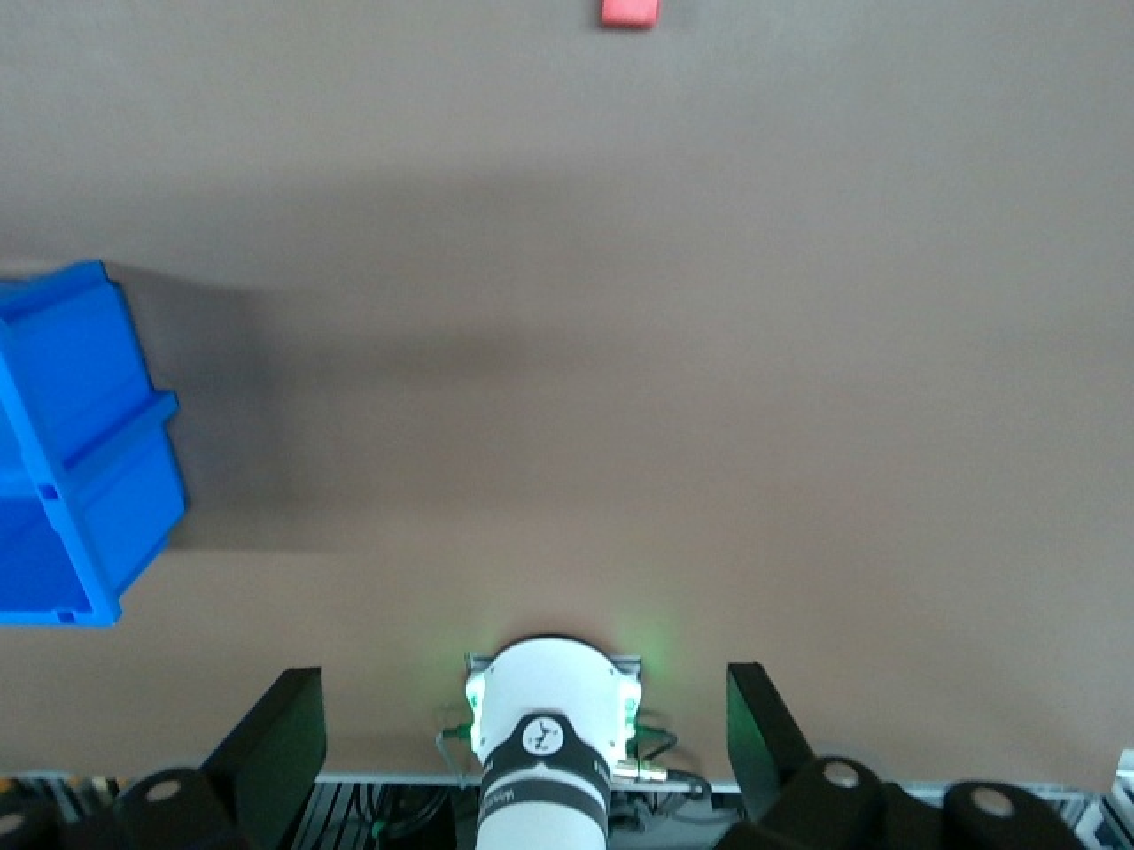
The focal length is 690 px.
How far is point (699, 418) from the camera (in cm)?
58.6
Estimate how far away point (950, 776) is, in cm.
78.4
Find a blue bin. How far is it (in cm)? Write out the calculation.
Pixel: (93, 494)
Endpoints: (93, 262), (93, 624)
Span in the image = 624 - 262 = 362 px
Actual span ≈ 28.0 cm
Depth = focal length · actual span / span in the image = 690 · 28.0 / 362 = 53.4 cm
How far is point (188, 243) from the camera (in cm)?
53.4
